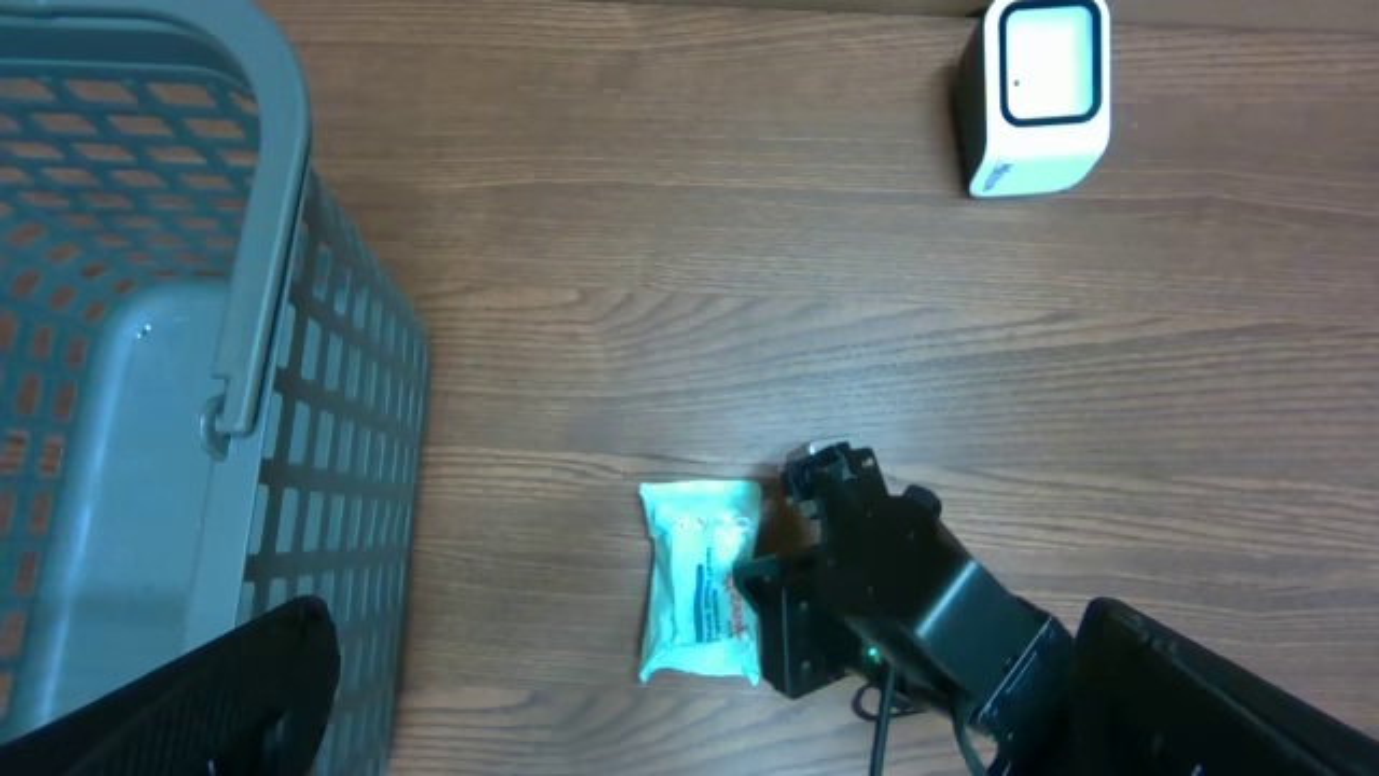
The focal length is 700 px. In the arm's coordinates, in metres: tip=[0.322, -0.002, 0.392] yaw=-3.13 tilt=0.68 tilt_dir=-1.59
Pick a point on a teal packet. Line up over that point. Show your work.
Teal packet: pixel (701, 514)
Spot straight below the gripper: (674, 568)
Gap right in the picture ≈ 0.017 m
Gap up in the picture ≈ 0.036 m
Picture right, in the arm's axes = (cos(yaw), sin(yaw)) = (cos(-3.13), sin(-3.13)) = (-1.000, -0.012)
Picture up, in the arm's axes = (-sin(yaw), cos(yaw)) = (0.012, -1.000)
Move = gap right * picture right + gap up * picture up = 0.017 * (-1.000, -0.012) + 0.036 * (0.012, -1.000) = (-0.017, -0.036) m
Target = tip + move = (0.322, -0.002) + (-0.017, -0.036) = (0.305, -0.038) m
Distance to move = sqrt((-0.017)^2 + (-0.036)^2) = 0.040 m
Lined up to begin with (within 0.02 m)? 0.040 >= 0.02, so no
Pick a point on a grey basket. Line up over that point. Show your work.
Grey basket: pixel (242, 302)
Spot straight below the gripper: (674, 568)
Gap right in the picture ≈ -0.145 m
Gap up in the picture ≈ 0.088 m
Picture right, in the arm's axes = (cos(yaw), sin(yaw)) = (cos(-3.13), sin(-3.13)) = (-1.000, -0.012)
Picture up, in the arm's axes = (-sin(yaw), cos(yaw)) = (0.012, -1.000)
Move = gap right * picture right + gap up * picture up = -0.145 * (-1.000, -0.012) + 0.088 * (0.012, -1.000) = (0.146, -0.086) m
Target = tip + move = (0.322, -0.002) + (0.146, -0.086) = (0.468, -0.088) m
Distance to move = sqrt(0.146^2 + (-0.086)^2) = 0.169 m
Lined up to begin with (within 0.02 m)? 0.169 >= 0.02, so no
